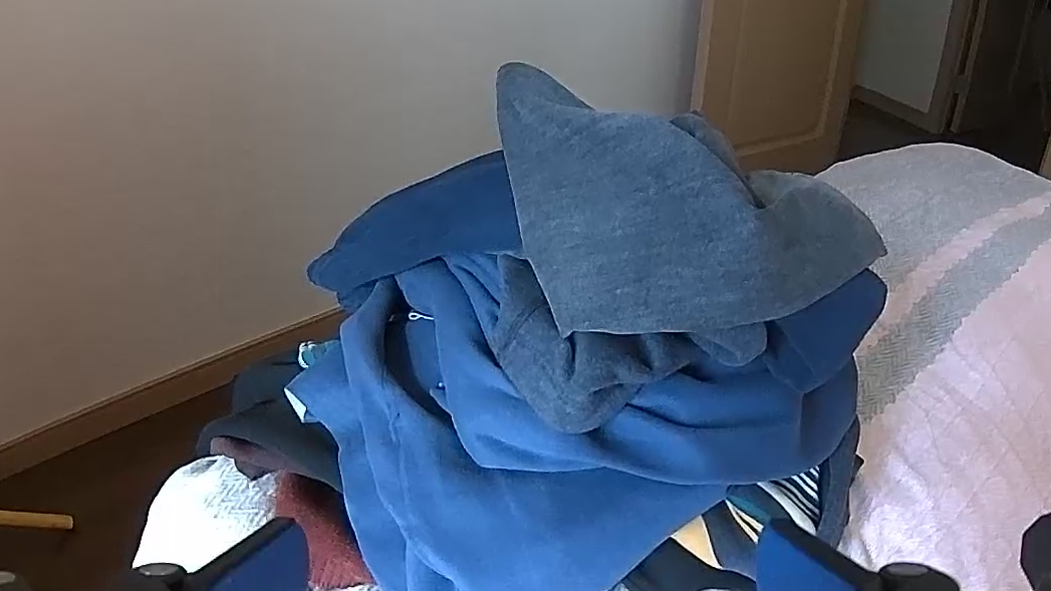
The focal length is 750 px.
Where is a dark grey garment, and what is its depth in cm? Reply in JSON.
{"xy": [644, 229], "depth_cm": 39.8}
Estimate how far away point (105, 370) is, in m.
1.24
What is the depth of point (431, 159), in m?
1.46
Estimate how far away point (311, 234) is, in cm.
138.4
